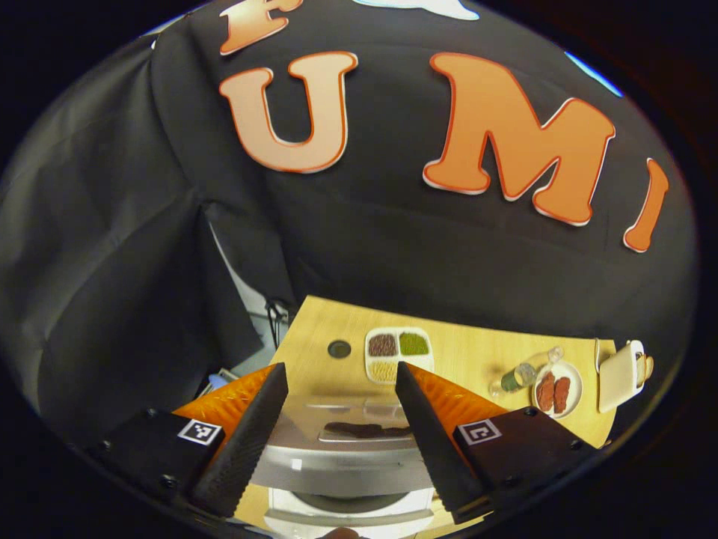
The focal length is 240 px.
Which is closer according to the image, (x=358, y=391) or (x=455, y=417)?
(x=455, y=417)

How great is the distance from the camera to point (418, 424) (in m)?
0.093

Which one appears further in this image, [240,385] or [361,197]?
[361,197]

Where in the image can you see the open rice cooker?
(345, 457)

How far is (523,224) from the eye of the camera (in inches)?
14.90

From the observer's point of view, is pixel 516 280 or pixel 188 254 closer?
pixel 516 280

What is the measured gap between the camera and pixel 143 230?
44.2 centimetres

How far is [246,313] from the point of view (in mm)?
1139

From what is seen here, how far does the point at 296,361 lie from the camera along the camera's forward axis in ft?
1.718

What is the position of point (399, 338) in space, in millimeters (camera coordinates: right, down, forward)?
(102, 194, 566)

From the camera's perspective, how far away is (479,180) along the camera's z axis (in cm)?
36.5

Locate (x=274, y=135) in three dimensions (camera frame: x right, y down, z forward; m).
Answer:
(-0.188, -0.358, 0.453)

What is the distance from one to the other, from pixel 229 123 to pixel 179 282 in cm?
59.0

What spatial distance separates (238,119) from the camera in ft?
1.434

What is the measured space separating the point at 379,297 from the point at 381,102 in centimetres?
57.0

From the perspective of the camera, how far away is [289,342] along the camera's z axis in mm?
575

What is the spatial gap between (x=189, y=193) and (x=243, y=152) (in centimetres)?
24.2

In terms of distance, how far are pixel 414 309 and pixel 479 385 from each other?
309mm
